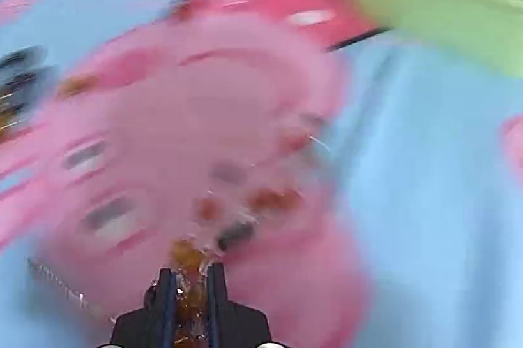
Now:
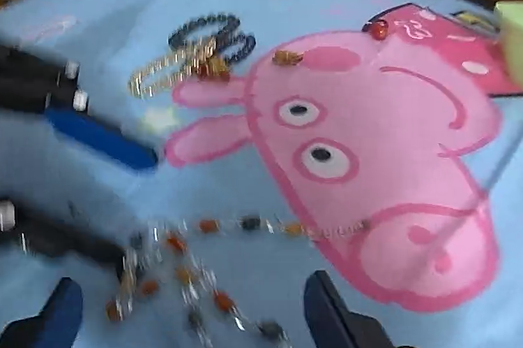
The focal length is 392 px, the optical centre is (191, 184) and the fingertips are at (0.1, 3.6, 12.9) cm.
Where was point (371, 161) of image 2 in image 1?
[178, 196]
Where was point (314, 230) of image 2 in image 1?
[111, 319]
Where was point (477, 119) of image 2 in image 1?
[316, 86]
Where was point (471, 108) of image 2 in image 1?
[307, 74]
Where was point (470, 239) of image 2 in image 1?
[324, 272]
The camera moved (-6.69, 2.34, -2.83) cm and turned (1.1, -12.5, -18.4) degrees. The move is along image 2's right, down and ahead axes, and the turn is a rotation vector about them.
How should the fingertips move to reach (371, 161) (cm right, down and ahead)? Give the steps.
Same point in image 1: (178, 196)
Lens distortion: too large to triangulate
Estimated depth ≈ 18.6 cm
Right of the camera ≈ 9.3 cm
Down from the camera ≈ -1.2 cm
From the fingertips = (right, down, depth) - fingertips = (9.3, -1.2, 18.6) - (0.1, 3.6, 12.9) = (9.2, -4.8, 5.7) cm
If I closed now, would that point be between the fingertips? no
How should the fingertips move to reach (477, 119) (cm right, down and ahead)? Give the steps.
Same point in image 1: (316, 86)
Lens distortion: too large to triangulate
Estimated depth ≈ 19.6 cm
Right of the camera ≈ 18.0 cm
Down from the camera ≈ -4.1 cm
From the fingertips = (right, down, depth) - fingertips = (18.0, -4.1, 19.6) - (0.1, 3.6, 12.9) = (17.9, -7.7, 6.7) cm
If I closed now, would that point be between the fingertips? no
